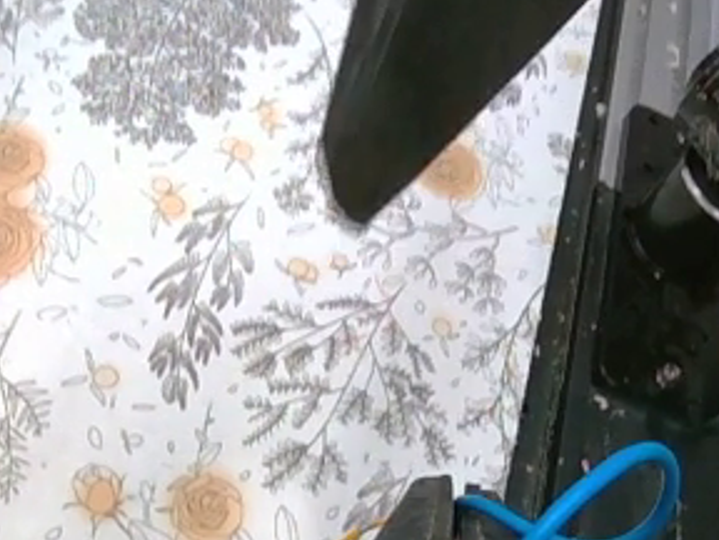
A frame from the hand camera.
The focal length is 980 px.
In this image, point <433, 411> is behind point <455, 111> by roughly 27.7 cm.
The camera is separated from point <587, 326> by 47.5 cm.
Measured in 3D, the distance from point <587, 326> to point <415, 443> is 12.0 cm.
